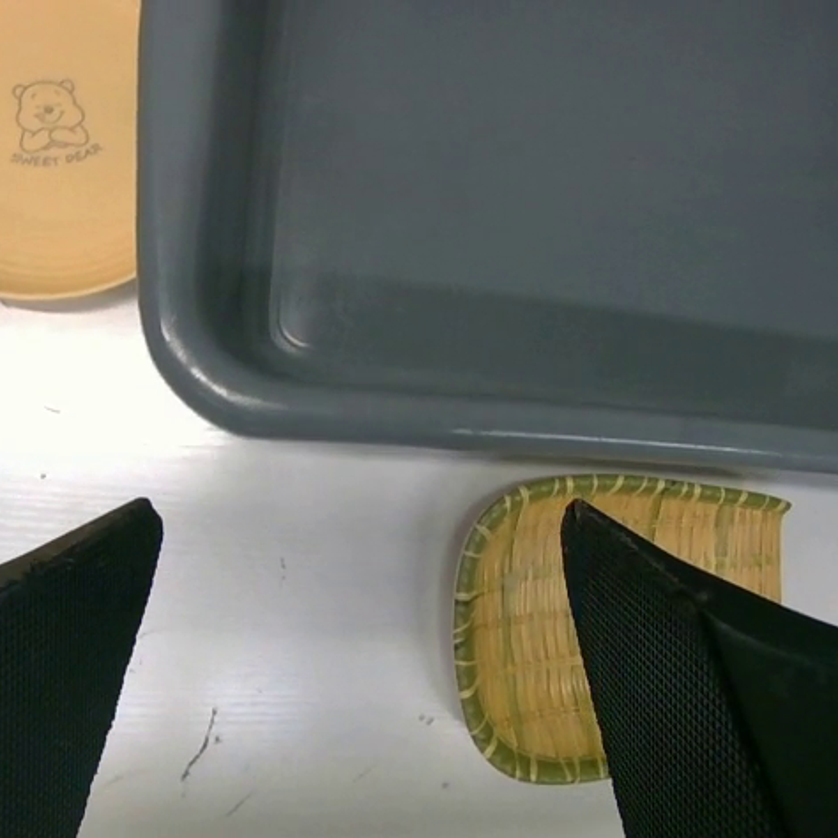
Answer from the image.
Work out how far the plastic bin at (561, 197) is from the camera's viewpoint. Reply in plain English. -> Measured from the camera, the plastic bin at (561, 197) is 407 mm away.
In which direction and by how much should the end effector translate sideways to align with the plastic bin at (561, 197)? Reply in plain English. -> The lateral shift required before the jaws line up with the plastic bin at (561, 197) is 108 mm to the right.
